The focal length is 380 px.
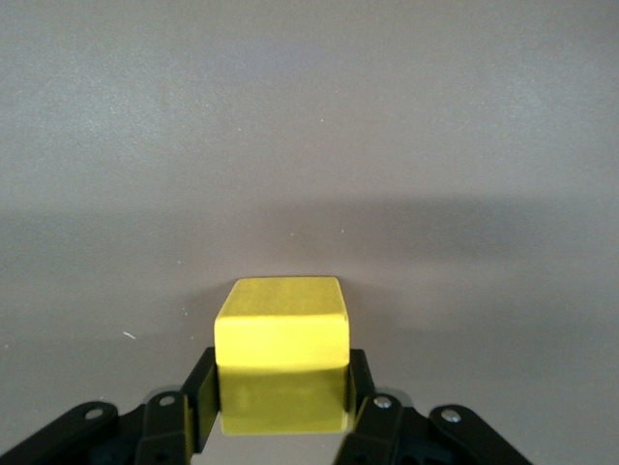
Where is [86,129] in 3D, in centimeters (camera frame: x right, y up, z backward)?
(-10.1, 4.7, -16.6)

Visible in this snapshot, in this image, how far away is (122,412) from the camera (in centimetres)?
19.4

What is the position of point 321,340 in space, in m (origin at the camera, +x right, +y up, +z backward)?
(0.004, -0.039, -0.139)

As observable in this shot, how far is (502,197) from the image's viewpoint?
17.8cm

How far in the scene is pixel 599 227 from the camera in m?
0.183

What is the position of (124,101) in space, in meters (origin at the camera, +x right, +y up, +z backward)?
(-0.083, 0.059, -0.164)

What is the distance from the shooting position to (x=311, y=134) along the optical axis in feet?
0.557

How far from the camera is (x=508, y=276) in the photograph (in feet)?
0.611

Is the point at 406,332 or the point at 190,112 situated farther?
the point at 406,332

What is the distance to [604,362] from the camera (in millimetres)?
197

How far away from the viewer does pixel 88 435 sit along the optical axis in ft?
0.326

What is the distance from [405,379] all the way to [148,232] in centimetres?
14.9

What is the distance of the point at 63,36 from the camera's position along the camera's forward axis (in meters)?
0.158

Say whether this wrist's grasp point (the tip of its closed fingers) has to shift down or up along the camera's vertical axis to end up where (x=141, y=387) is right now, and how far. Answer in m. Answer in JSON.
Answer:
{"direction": "down", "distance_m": 0.019}

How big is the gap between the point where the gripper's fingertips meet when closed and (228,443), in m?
0.073

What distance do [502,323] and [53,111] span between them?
236 mm

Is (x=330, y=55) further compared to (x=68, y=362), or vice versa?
(x=68, y=362)

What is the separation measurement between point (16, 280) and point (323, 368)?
154 millimetres

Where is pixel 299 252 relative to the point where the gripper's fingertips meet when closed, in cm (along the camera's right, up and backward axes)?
(0.5, 5.1, -1.7)

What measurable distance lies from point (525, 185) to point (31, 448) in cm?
20.7

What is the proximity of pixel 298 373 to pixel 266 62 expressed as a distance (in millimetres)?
130

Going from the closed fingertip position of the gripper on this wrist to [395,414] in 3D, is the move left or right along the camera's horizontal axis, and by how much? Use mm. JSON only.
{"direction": "right", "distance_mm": 35}

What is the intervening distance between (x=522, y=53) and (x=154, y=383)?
23.7 cm

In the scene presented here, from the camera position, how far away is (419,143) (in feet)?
0.565
